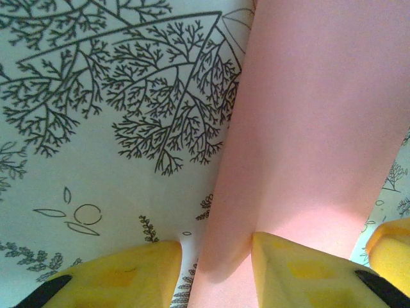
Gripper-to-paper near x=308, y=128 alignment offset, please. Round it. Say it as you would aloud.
three centimetres right, four centimetres up

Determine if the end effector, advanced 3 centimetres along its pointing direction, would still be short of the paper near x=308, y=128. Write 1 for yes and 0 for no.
0

